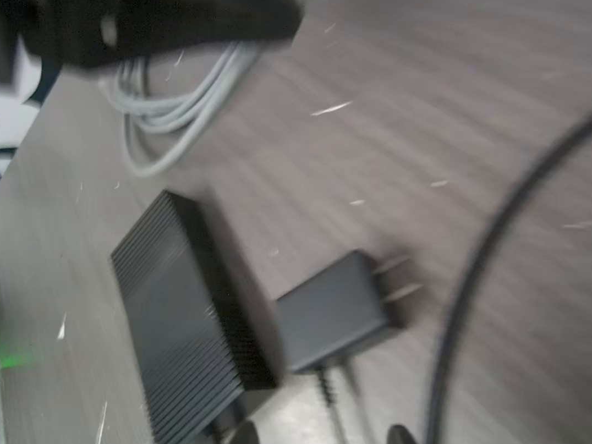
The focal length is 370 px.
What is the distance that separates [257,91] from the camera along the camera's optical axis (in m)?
0.268

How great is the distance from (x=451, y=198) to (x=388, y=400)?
8.9 cm

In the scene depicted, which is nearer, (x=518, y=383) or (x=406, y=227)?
(x=518, y=383)

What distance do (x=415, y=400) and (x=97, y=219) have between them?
31.3 cm

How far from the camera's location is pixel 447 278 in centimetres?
15.7

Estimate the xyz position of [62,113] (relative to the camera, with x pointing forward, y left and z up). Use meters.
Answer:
(0.470, 0.278, 0.122)

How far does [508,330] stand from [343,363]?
7.5 cm

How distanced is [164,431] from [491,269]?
0.176 meters

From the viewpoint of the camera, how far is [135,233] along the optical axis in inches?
10.21

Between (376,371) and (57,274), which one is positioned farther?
(57,274)

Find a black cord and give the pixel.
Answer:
(491, 241)

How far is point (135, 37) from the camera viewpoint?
132mm

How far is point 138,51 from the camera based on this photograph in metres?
0.136

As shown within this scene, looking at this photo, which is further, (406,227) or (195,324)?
(195,324)

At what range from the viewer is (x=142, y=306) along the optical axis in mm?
234

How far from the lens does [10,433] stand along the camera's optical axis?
0.342m

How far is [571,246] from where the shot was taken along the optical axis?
0.437 feet

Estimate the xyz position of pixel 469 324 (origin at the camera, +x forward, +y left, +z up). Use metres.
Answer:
(0.146, -0.071, -0.040)
